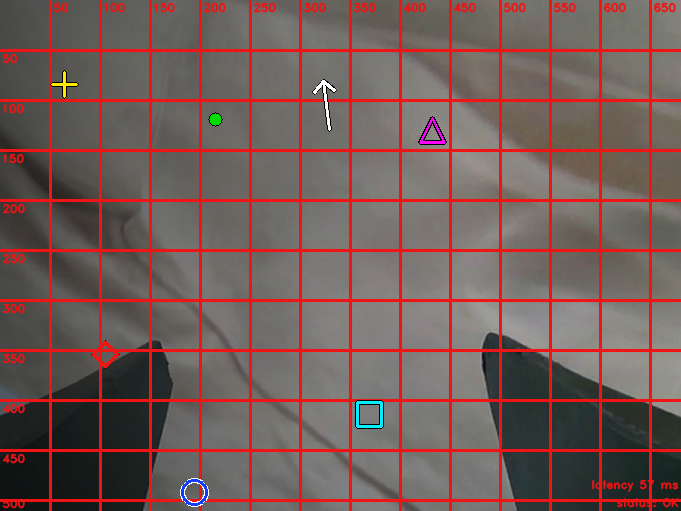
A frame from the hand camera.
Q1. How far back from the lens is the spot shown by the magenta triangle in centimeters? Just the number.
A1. 16.3

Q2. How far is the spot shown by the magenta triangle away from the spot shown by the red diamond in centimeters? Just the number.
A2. 16.9

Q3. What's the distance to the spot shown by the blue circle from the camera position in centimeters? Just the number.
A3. 25.4

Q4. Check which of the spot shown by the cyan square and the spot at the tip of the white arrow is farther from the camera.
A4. spot shown by the cyan square

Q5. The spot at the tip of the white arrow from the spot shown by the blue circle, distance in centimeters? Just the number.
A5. 20.0

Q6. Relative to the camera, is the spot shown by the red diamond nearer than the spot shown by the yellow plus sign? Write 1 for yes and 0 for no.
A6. 0

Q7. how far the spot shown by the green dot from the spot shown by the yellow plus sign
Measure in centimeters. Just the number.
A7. 6.0

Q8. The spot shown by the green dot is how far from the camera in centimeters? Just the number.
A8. 18.4

